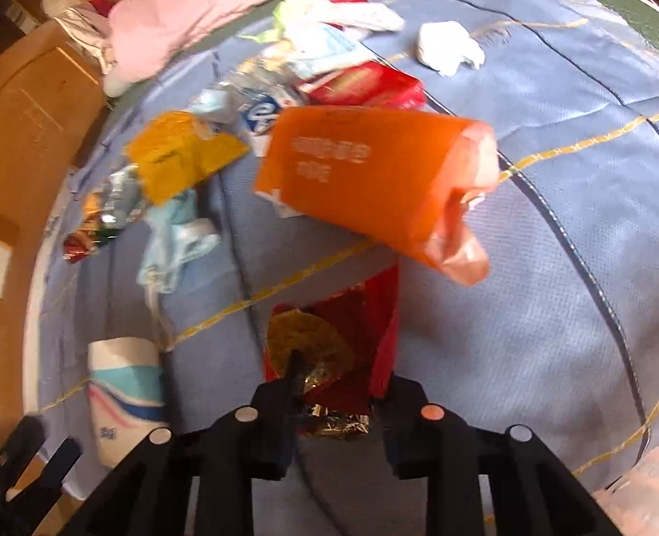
Compare the depth of the red foil wrapper at [337, 345] and point [238, 410]. Which is farther?
A. the red foil wrapper at [337, 345]
B. point [238, 410]
A
How much more distant than point [229, 62] is point [206, 51]?
A. 39 mm
B. 65 mm
C. 14 mm
D. 23 mm
B
Depth of point [461, 333] from the viewer?
A. 121 mm
B. 233 mm
A
Length of the straight line joining point [461, 333] and the red foil wrapper at [337, 345]?
A. 58 mm
B. 15 mm
C. 30 mm
A
Which sits further from the lens, point [119, 366] or point [341, 454]?
A. point [341, 454]
B. point [119, 366]
B
Where along the depth axis is point [309, 107], counting from the camera?
A. 382 mm
B. 589 mm
C. 161 mm
D. 248 mm
C
